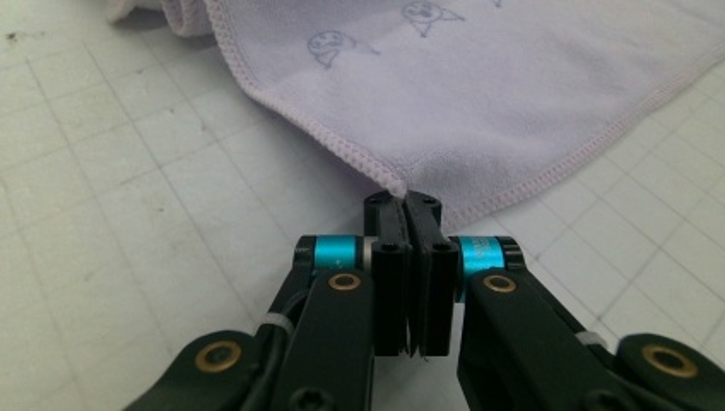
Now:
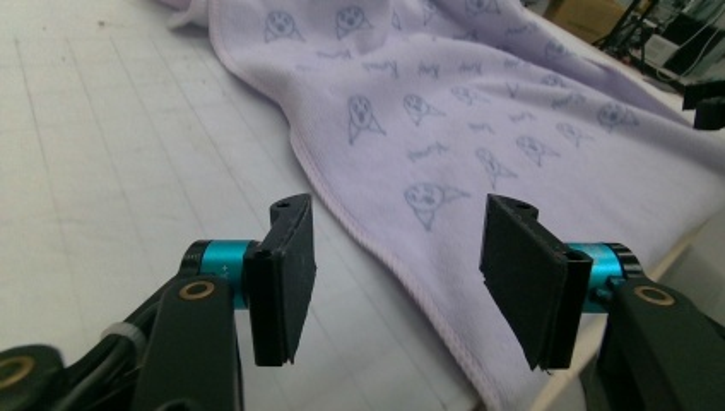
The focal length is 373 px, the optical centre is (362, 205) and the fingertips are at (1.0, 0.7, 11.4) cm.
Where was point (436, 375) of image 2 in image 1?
out of view
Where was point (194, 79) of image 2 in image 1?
[157, 110]
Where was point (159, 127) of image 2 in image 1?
[116, 219]
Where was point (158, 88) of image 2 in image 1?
[106, 140]
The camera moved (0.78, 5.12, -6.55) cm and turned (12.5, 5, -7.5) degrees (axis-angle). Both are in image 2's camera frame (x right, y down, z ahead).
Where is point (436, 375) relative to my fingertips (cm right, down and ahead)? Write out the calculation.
Same point in image 1: out of view, so can't triangulate
Estimated depth: about 12.0 cm
Right of the camera = (x - centre x) * depth / focal length = (436 - 362) * 12.0 / 373 = 2.4 cm
Down from the camera = (y - centre y) * depth / focal length = (375 - 205) * 12.0 / 373 = 5.5 cm
From the fingertips = (right, down, depth) - fingertips = (2.4, 5.5, 12.0) - (1.0, 0.7, 11.4) = (1.4, 4.8, 0.6) cm
Between the fingers? no
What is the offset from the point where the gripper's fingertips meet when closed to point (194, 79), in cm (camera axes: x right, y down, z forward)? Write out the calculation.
Same point in image 1: (157, 110)
Lens distortion: small
Corrected for the turn = (157, 110) rotated by (-12.5, -5, 7.5) degrees = (131, 162)
Parallax in y = 162 - 79 = 83 px
Pixels from centre = 162 - 205 = -43 px
Depth = (focal length * move down - pixels from centre * move ahead) / parallax = (373 * 5.12 - (-43) * (-6.55)) / 83 = (1909.76 - 281.65) / 83 = 1628.11 / 83 = 19.6 cm
Right of the camera: about -9.0 cm
Down from the camera: about -6.7 cm
From the fingertips = (right, down, depth) - fingertips = (-9.0, -6.7, 19.6) - (1.0, 0.7, 11.4) = (-10.0, -7.4, 8.2) cm
Between the fingers? no
